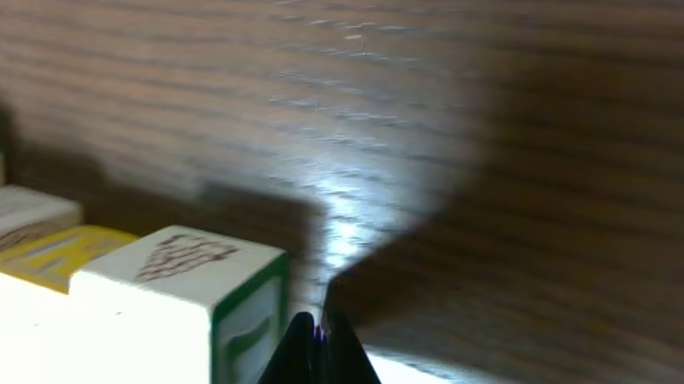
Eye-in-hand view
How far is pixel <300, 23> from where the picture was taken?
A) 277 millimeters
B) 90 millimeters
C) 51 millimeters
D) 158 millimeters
B) 90 millimeters
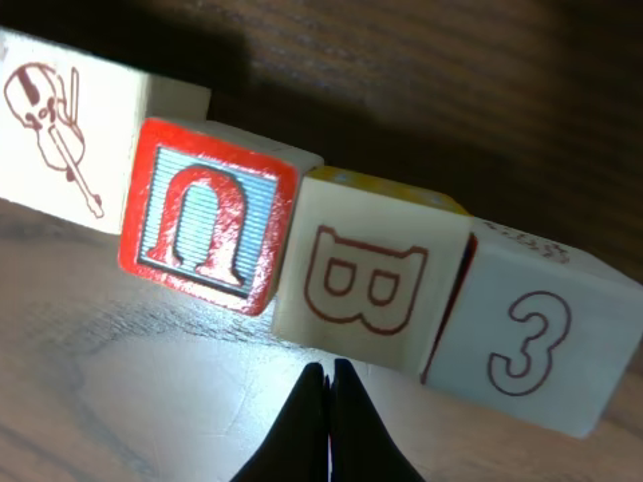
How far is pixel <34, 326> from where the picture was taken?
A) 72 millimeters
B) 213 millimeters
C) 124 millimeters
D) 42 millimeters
C) 124 millimeters
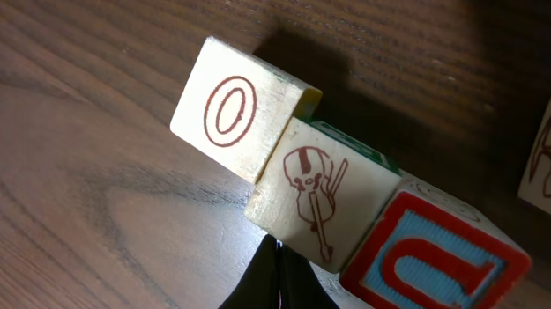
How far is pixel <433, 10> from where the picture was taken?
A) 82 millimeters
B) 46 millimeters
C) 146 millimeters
A) 82 millimeters
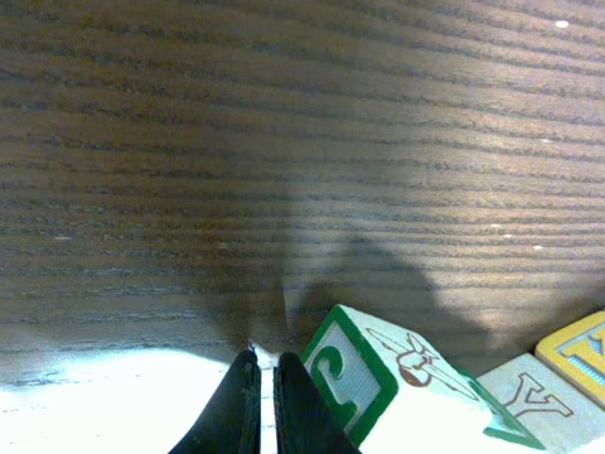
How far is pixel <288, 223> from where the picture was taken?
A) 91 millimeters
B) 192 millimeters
A) 91 millimeters
